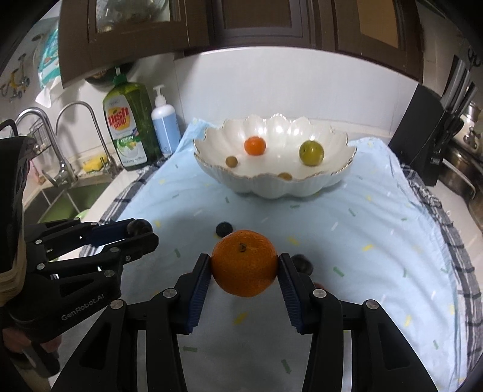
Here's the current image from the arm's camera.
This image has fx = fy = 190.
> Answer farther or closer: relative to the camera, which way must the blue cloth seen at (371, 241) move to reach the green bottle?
farther
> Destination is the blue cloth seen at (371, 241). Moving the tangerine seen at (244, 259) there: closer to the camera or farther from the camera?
farther
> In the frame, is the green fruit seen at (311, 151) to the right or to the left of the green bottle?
right
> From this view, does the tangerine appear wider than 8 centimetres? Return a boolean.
false
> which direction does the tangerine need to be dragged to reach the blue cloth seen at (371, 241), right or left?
right
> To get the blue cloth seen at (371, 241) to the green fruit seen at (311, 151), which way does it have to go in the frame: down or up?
up
